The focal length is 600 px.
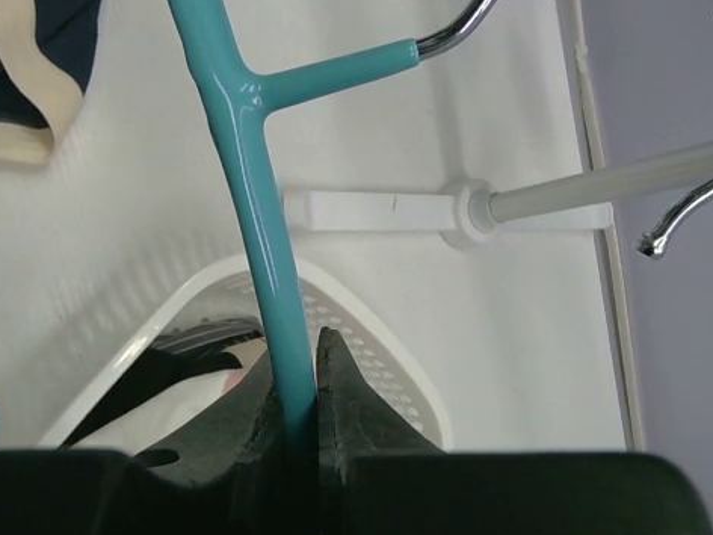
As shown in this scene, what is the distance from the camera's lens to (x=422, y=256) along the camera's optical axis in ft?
1.67

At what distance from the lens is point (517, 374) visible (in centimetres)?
57.6

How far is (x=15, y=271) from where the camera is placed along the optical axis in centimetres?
33.8

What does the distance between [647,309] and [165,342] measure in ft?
1.73

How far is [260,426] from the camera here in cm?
8.6

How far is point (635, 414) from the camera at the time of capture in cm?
68.0

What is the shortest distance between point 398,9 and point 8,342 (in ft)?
1.26

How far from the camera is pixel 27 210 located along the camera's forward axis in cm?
34.1

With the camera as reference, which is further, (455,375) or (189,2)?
(455,375)

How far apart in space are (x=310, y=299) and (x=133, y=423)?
130 millimetres

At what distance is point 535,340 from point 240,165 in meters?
0.55

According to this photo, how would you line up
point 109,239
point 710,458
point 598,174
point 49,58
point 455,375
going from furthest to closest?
point 710,458, point 455,375, point 598,174, point 109,239, point 49,58

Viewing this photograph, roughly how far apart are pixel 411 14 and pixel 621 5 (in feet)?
0.80

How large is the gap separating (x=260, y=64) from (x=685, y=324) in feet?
1.66

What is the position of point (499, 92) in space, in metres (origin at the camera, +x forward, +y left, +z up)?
(0.562, -0.133, 0.163)

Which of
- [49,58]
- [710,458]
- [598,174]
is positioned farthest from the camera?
[710,458]

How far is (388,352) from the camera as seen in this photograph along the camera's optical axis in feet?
1.26

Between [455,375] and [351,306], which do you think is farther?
[455,375]

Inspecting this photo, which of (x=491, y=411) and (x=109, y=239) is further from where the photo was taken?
(x=491, y=411)

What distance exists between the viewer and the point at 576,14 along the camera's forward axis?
2.051 ft

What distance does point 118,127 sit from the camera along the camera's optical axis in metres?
0.37

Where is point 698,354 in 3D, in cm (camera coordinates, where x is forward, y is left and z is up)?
(63.0, -35.5, -9.0)

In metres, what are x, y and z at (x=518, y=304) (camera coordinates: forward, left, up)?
(0.577, -0.155, -0.035)
